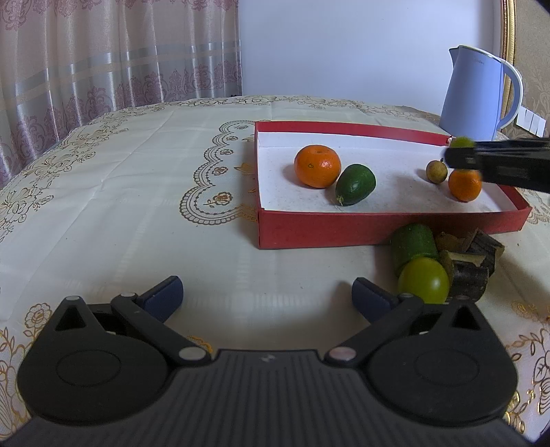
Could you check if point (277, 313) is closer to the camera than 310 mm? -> Yes.
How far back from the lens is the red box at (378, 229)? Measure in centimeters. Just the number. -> 16.6
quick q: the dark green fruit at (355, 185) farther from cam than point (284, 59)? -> No.
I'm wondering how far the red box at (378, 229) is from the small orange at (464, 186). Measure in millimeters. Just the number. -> 154
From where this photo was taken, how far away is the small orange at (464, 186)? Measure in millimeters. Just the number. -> 219
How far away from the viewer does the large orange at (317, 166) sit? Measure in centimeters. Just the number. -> 22.0
